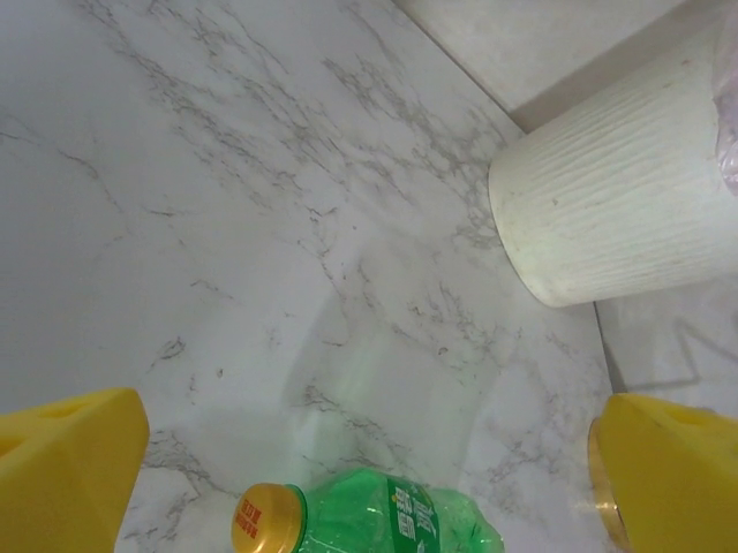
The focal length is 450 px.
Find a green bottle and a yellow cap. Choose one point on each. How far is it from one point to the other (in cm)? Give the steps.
Green bottle: at (364, 512), depth ≈ 20.9 cm
Yellow cap: at (268, 517), depth ≈ 18.3 cm
Gap in the image plane ≈ 4.1 cm
Depth gap = 20.9 - 18.3 = 2.6 cm
Straight-line distance = √(gap in the image plane² + depth gap²) = √(4.1² + 2.6²) = 4.9 cm
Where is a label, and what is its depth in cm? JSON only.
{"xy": [413, 519], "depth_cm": 21.8}
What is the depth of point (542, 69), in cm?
61.2
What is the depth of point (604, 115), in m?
0.433
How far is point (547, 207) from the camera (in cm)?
47.6
